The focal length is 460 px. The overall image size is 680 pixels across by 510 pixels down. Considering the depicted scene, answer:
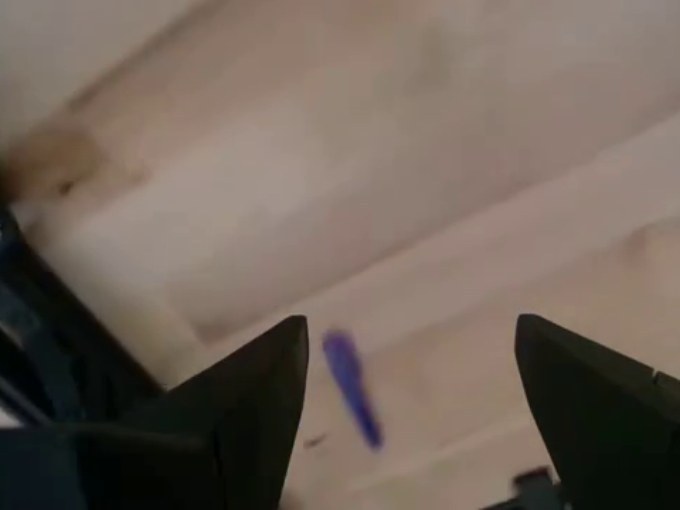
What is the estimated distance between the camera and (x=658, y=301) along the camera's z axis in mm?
232

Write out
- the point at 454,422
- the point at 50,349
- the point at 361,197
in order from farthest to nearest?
1. the point at 454,422
2. the point at 50,349
3. the point at 361,197

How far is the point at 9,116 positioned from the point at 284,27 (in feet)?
0.453

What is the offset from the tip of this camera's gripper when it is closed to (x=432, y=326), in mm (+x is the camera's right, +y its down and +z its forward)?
(34, 20, 145)

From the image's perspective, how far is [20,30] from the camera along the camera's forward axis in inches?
8.25

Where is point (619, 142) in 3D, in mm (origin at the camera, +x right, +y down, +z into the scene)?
(129, -52, 201)

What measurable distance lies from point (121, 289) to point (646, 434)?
0.853ft

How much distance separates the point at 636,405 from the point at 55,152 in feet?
0.842

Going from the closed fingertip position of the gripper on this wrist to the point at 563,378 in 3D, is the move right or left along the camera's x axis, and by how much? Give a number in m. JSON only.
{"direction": "right", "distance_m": 0.023}

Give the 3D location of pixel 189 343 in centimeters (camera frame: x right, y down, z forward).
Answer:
(-8.8, 5.2, 27.5)

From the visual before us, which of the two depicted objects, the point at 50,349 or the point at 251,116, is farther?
the point at 50,349

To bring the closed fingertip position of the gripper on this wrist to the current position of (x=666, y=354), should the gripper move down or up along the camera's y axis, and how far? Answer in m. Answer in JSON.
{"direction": "down", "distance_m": 0.037}

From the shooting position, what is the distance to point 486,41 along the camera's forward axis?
190 millimetres

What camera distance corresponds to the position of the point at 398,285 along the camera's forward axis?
24.5cm

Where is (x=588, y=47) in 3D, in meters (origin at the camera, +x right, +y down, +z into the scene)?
(0.106, -0.088, 0.187)

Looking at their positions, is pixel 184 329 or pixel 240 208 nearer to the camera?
pixel 240 208

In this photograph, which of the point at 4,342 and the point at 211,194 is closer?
the point at 211,194

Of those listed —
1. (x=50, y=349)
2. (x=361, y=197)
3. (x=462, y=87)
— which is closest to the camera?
(x=462, y=87)

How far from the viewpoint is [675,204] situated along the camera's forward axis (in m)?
0.210

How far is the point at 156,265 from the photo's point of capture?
0.254 meters

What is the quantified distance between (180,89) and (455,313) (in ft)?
0.578

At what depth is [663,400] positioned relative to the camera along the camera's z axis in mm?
62

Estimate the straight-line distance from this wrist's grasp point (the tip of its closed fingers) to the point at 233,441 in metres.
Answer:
0.056

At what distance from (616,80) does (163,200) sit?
21.9cm

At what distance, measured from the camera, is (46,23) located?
20.7 centimetres

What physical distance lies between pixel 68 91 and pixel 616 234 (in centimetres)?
27.0

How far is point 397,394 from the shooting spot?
27.7 cm
